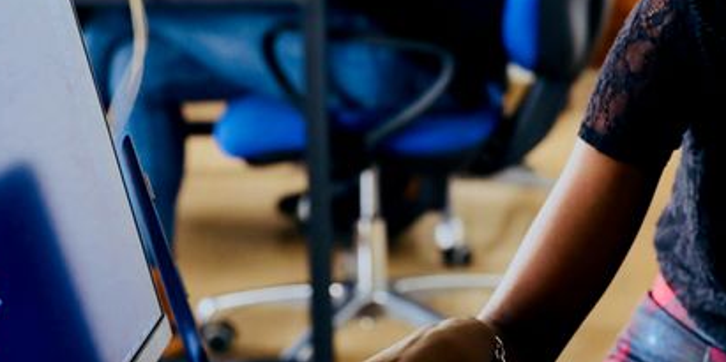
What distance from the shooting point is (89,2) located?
2400 mm

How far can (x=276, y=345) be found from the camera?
2841 millimetres

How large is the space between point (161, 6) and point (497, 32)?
0.50 metres

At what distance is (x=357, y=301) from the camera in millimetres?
2917

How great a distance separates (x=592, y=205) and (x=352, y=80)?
1250 mm

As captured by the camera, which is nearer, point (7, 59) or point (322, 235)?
point (7, 59)

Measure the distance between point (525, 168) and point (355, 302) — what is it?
2.47ft

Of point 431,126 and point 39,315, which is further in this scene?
point 431,126

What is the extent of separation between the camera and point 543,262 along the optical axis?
1.29 m

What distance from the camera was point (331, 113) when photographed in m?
2.52

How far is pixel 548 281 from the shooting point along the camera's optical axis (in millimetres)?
1290

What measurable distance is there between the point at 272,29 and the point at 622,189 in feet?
4.04

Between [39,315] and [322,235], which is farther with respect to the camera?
[322,235]

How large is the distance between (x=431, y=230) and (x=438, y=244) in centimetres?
14

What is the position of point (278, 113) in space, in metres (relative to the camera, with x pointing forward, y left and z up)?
(2.51, 0.13, 0.10)

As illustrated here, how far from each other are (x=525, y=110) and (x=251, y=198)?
104 centimetres

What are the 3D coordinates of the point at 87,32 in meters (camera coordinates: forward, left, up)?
(2.54, 0.41, 0.22)

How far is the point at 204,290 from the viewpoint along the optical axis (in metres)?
3.05

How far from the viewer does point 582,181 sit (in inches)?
51.1

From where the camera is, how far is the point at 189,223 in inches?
132

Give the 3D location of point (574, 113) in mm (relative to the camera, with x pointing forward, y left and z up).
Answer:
(3913, -501, 158)
